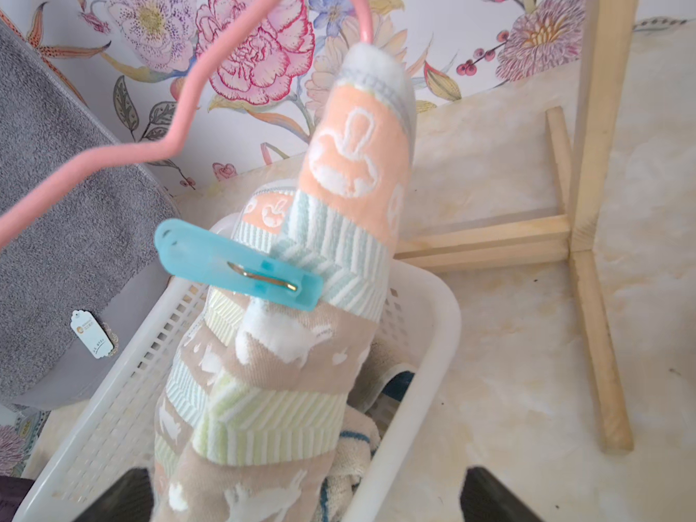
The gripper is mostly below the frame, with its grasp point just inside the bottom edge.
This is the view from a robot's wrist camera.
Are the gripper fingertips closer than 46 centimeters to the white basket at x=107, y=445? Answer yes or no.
Yes.

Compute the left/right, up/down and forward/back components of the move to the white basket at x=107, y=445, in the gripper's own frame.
18.5 centimeters to the left, then 17.1 centimeters down, then 16.6 centimeters forward.

